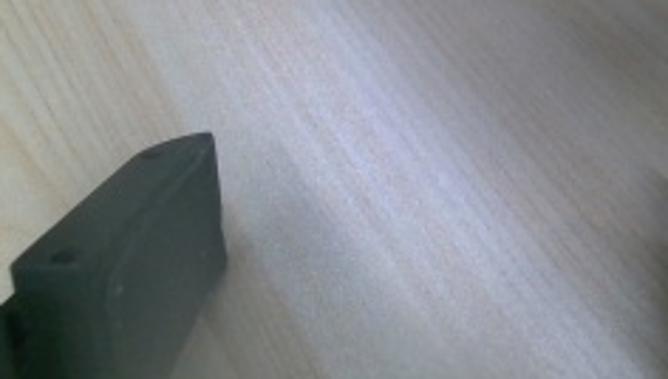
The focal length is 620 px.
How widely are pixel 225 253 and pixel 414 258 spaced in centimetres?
3.1

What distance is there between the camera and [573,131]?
108mm

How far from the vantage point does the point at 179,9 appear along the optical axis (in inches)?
5.13

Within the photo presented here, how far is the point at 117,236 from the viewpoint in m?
0.067

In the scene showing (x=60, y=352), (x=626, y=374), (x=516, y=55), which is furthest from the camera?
(x=516, y=55)

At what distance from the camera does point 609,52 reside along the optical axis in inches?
4.48

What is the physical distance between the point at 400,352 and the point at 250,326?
0.024 metres

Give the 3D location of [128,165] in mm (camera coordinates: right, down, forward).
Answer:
(-26, -3, 83)

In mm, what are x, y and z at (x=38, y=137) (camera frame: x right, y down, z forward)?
(-55, -10, 121)

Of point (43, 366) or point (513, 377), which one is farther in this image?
point (513, 377)

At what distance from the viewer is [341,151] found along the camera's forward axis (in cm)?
11.3

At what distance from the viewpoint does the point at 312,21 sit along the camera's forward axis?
125 mm

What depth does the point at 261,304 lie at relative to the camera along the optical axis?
0.338 feet

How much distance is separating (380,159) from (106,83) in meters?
0.057

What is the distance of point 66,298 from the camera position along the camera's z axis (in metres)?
0.063

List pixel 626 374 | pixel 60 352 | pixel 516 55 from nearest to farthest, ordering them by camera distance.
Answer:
1. pixel 60 352
2. pixel 626 374
3. pixel 516 55

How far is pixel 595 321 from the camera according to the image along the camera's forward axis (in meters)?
0.095

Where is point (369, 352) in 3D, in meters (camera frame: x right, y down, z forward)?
(0.006, 0.025, 0.098)

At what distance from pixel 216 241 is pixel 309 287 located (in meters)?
0.017

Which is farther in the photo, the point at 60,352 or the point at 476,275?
the point at 476,275

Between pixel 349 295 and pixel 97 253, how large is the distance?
0.154ft

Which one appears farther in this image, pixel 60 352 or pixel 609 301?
pixel 609 301

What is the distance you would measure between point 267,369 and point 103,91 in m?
0.063
